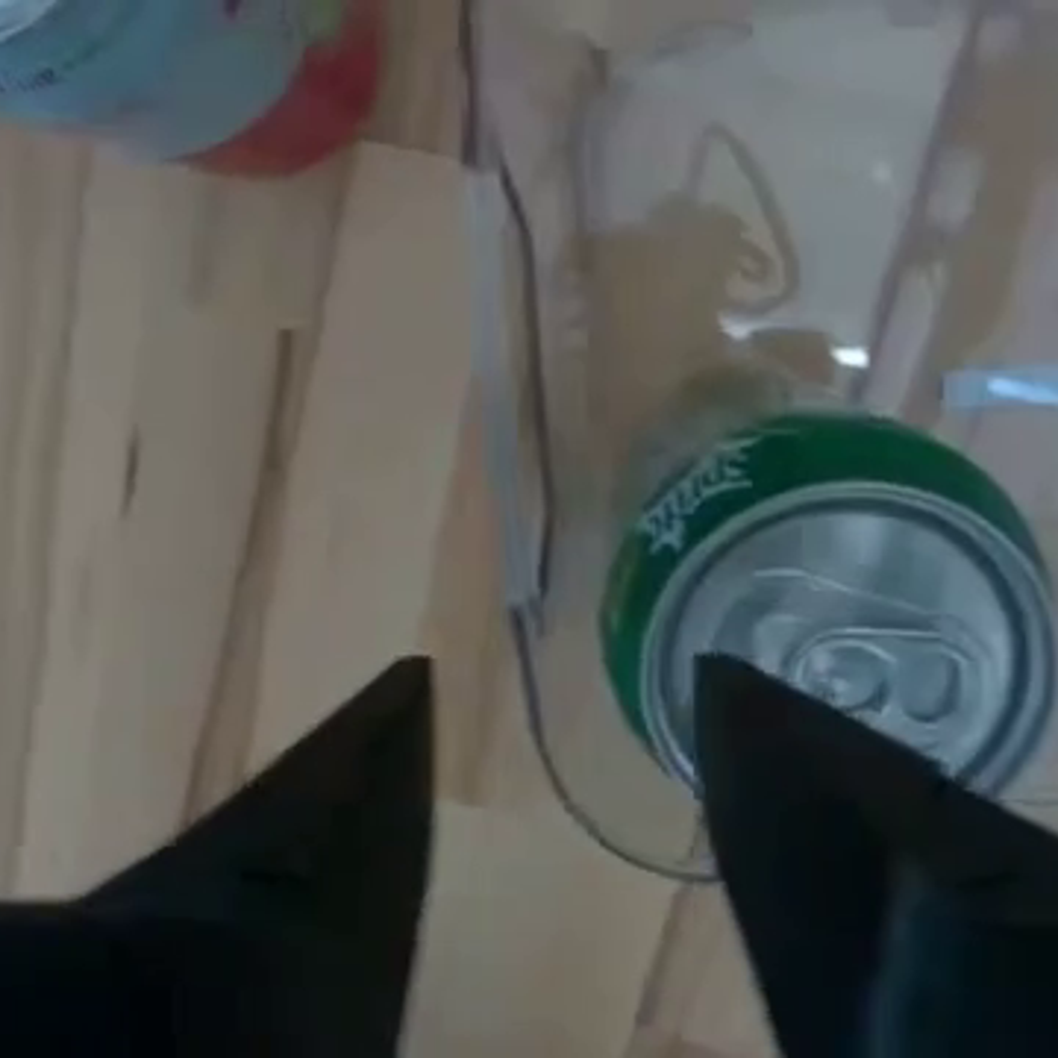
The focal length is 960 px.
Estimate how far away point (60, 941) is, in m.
0.034
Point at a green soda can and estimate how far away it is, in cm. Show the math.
Location: (830, 615)
Opposite edges: (603, 602), (1050, 602)
Apparent size = 1050 - 603 = 447 px
Real size ≈ 6.2 cm
Distance from the camera = focal length * real size / apparent size = 960 * 6.2 / 447 = 13.3 cm
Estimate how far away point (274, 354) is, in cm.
26.2
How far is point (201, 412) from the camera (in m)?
0.270
